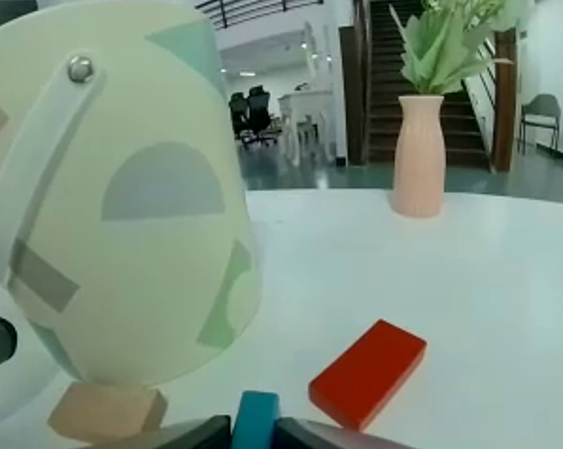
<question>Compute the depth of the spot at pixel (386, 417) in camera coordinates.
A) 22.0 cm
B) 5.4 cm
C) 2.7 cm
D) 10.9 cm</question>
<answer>D)</answer>
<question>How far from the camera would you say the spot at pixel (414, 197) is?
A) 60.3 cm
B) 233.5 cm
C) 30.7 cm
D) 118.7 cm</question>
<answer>C)</answer>
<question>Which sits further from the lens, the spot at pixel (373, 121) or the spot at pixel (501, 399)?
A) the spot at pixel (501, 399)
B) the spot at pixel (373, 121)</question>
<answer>B)</answer>
